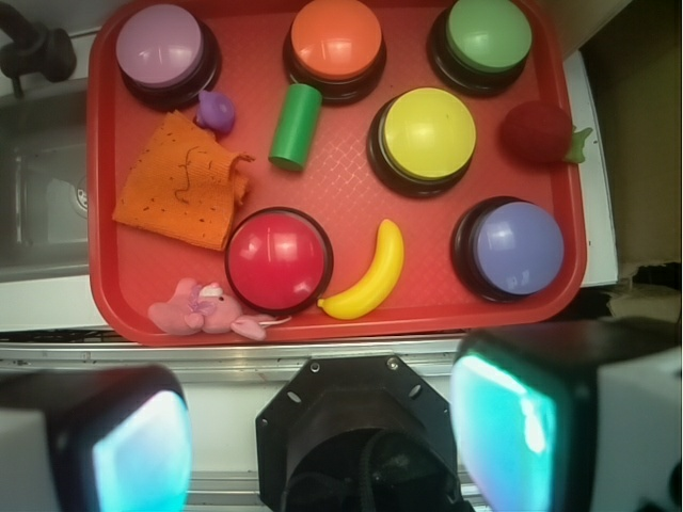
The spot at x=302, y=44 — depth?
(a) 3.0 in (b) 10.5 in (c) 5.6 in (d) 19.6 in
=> b
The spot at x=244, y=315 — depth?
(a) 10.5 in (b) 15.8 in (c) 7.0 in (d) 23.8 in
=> a
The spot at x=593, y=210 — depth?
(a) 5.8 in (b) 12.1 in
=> b
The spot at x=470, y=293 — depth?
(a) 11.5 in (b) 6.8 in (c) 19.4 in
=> a
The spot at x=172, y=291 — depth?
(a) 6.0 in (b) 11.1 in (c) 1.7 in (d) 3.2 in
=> b
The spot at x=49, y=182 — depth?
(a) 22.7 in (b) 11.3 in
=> b
